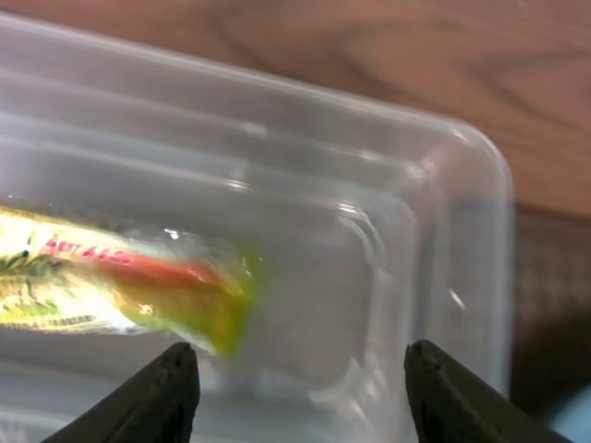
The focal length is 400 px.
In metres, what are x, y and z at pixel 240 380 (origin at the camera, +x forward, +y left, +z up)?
(0.206, 0.028, -0.082)

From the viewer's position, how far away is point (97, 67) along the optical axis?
9.55 inches

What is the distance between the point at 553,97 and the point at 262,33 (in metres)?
0.21

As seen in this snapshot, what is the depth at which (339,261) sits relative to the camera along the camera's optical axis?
229 mm

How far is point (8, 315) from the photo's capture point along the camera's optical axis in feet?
0.58

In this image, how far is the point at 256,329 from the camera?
21.4cm

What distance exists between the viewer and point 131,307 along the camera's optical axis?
7.16 inches

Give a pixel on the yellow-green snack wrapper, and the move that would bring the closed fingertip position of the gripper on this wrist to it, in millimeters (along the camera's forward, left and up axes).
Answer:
(74, 277), offset (86, 100, 8)

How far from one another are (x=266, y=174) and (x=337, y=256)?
0.06 metres

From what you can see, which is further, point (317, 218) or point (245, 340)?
point (317, 218)

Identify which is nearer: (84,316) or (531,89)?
(84,316)

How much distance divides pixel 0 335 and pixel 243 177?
147mm

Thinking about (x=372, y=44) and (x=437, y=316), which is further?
(x=372, y=44)

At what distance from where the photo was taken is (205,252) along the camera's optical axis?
0.22 m

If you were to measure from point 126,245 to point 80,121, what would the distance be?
0.09m

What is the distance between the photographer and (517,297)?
23.9 centimetres

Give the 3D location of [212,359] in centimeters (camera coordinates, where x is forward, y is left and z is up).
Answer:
(20.7, 4.3, -7.2)

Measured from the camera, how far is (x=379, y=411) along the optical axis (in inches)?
8.18
